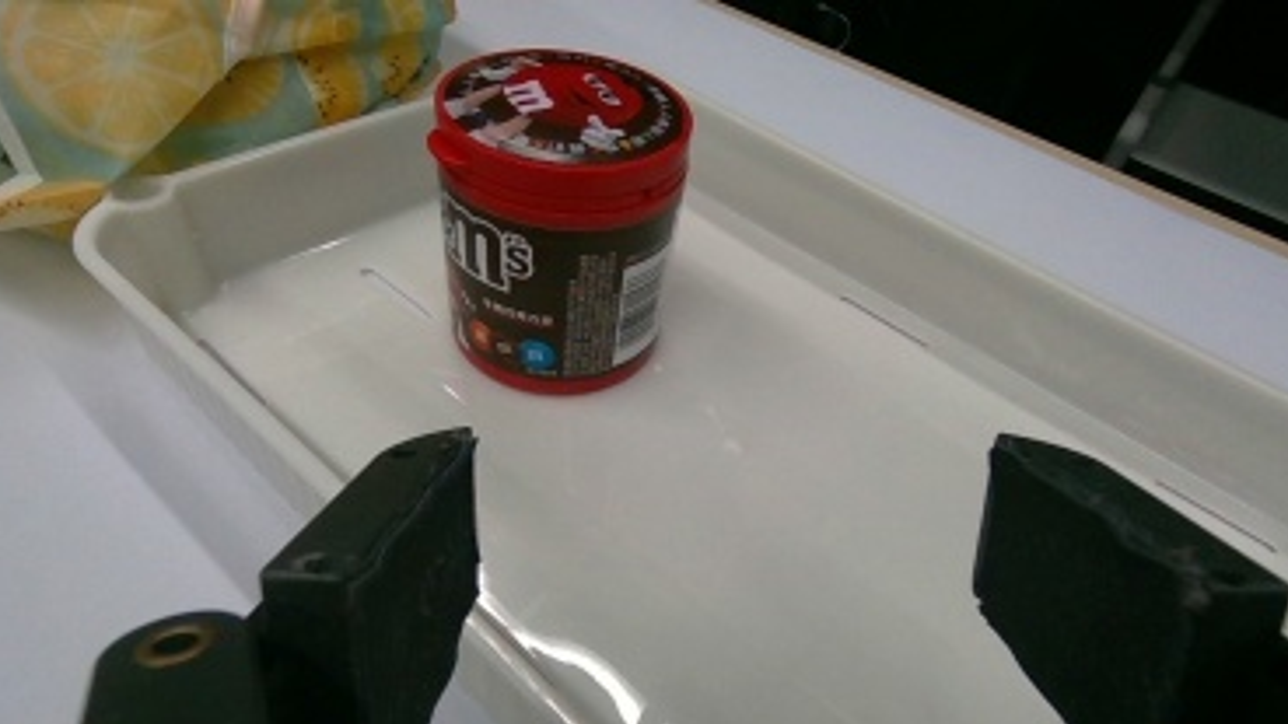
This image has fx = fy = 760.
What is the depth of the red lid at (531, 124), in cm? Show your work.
Real size ≈ 5.9 cm
Edges: (437, 109), (682, 150)
Size in the image = √((682 - 437)² + (150 - 109)²) = 248 px
Depth = focal length · real size / size in the image = 760 · 5.9 / 248 = 18.1 cm
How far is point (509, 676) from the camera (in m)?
0.127
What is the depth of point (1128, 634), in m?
0.076
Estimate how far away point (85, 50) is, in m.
0.204
